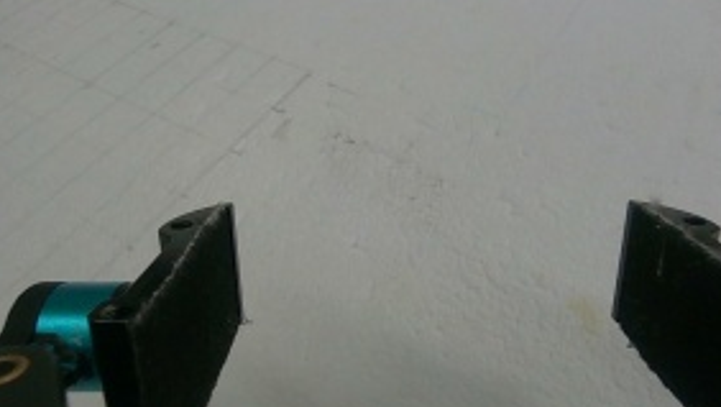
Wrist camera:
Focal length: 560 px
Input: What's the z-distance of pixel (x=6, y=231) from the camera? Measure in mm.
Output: ~181 millimetres.
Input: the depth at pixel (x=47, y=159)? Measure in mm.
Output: ~201 millimetres.
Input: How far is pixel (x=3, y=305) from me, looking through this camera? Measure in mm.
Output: ~162 millimetres.
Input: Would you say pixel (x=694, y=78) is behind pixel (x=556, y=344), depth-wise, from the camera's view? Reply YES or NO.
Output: YES.
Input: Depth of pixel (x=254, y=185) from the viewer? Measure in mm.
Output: ~184 millimetres.
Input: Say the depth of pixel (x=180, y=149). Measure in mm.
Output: ~198 millimetres.
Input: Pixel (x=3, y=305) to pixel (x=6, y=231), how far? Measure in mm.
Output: ~30 millimetres.
